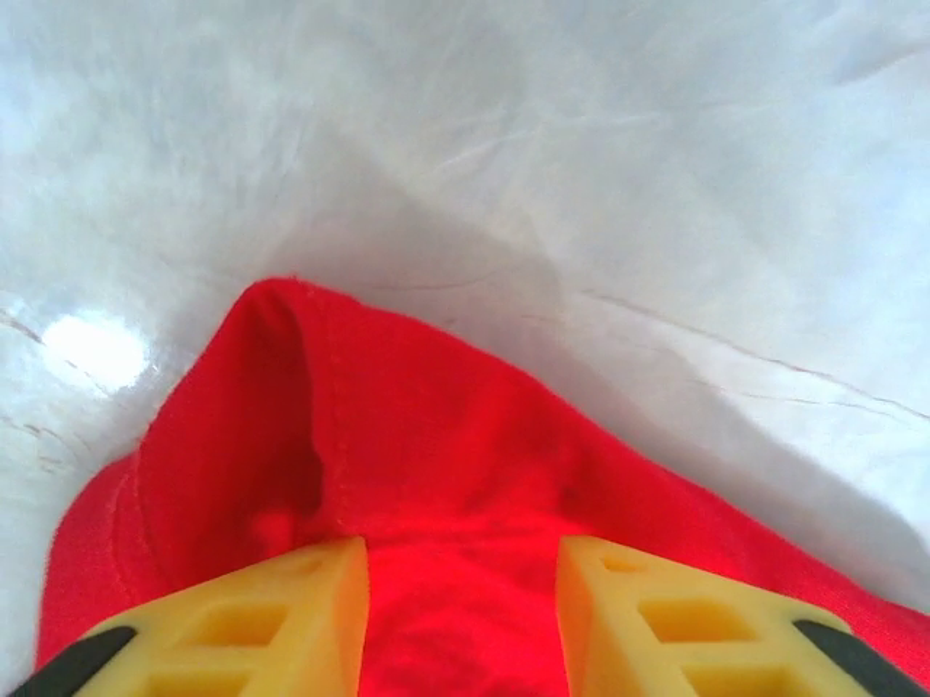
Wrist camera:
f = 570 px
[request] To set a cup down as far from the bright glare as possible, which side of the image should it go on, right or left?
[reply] Right
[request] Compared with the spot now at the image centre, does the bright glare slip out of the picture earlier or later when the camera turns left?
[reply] Later
